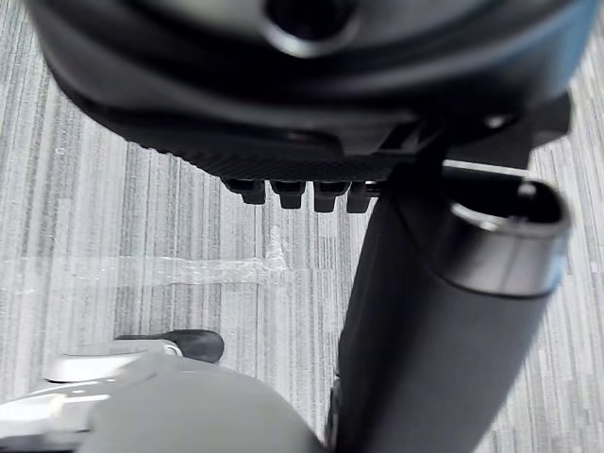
Question: What's the distance from my viewpoint to point column 104, row 143? Tell me briefly.
Answer: Around 0.529 metres.

Question: Which is further off, point column 57, row 411 or point column 73, row 344? Tell me briefly.
Answer: My answer is point column 73, row 344.

Question: What is the depth value of point column 240, row 316? Tell me briefly.
Answer: It's 0.562 metres away.

